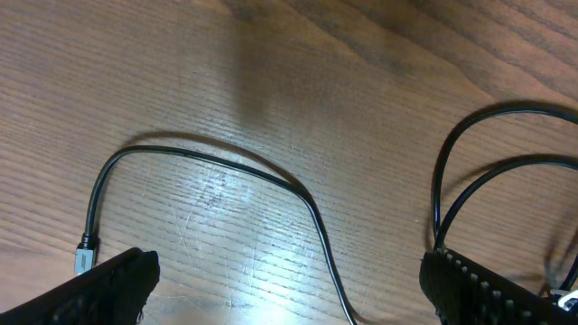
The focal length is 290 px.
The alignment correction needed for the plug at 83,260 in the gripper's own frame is 5in left and 3in down.
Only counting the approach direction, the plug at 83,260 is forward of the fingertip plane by 3in.
